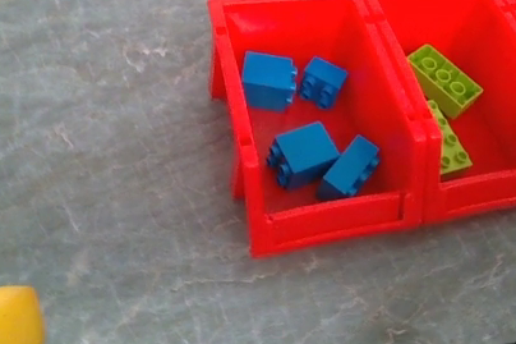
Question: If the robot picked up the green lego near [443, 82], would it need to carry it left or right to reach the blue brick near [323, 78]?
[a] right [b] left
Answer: b

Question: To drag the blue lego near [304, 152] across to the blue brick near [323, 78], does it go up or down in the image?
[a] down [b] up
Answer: b

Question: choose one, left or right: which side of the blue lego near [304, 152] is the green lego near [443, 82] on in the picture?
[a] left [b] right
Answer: b

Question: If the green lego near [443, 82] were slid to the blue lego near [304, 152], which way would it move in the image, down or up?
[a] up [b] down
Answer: b

